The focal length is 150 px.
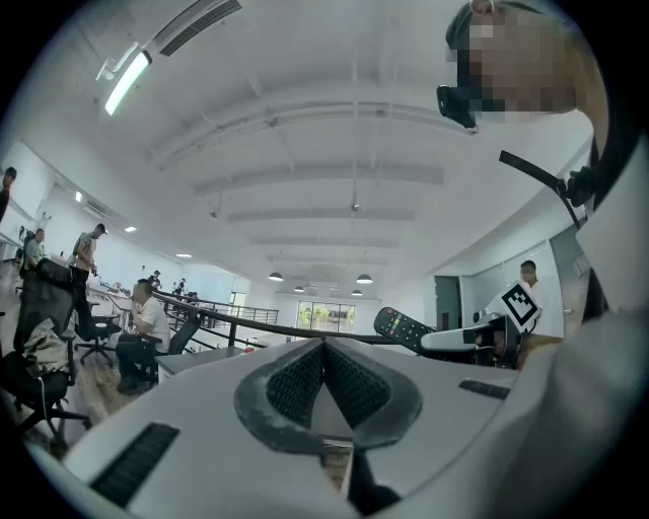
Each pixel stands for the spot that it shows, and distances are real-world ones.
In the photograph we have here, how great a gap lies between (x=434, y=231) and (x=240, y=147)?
14.776ft

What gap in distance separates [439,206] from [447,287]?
2546 mm

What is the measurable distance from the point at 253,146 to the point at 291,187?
1.280 meters

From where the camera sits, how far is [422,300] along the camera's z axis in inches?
152.53

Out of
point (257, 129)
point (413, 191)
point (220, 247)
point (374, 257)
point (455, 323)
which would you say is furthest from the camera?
point (374, 257)

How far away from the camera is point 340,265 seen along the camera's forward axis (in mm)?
7176

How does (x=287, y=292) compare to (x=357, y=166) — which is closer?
(x=357, y=166)

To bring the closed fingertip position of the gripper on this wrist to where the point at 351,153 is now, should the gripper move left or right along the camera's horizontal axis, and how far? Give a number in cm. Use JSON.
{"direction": "right", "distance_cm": 48.5}

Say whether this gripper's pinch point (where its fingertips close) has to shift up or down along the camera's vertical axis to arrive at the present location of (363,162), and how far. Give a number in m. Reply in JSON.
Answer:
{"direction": "up", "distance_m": 1.909}

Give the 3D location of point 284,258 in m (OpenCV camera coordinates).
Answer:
(-1.848, -0.099, 7.058)

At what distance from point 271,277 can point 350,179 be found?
4.205m

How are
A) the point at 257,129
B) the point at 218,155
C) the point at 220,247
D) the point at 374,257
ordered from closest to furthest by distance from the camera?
the point at 257,129 < the point at 218,155 < the point at 220,247 < the point at 374,257

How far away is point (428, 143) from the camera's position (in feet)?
6.147

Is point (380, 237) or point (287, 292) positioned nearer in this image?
point (380, 237)

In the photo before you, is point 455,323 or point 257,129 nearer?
point 257,129

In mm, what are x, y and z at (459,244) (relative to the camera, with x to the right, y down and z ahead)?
(2473, -298, 2248)

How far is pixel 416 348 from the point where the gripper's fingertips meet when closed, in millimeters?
179

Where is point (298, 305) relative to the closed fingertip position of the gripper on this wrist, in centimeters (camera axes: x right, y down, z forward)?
(-142.3, 245.2, 824.8)

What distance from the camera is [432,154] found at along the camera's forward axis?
204.7 cm

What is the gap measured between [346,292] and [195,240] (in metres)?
7.107

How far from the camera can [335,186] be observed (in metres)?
3.279

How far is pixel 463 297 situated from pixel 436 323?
4.207 ft

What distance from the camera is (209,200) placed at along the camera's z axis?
12.209 feet

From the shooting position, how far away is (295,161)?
2.683 meters

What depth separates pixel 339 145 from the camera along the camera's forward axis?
2272 mm

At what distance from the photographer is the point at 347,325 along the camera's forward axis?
771.6 centimetres

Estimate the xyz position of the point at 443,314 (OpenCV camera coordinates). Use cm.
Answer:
(240.9, 108.2, 253.7)
